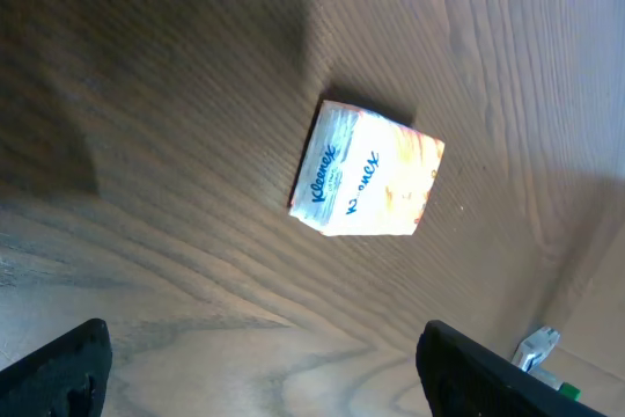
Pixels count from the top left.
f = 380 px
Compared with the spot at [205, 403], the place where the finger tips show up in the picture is higher.
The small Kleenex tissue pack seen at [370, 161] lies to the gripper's right.
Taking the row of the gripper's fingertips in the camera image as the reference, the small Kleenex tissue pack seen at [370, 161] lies above it.
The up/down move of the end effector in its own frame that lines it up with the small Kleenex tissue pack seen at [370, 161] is 2.2cm up.
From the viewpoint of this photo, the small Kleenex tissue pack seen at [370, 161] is 15.4cm away.
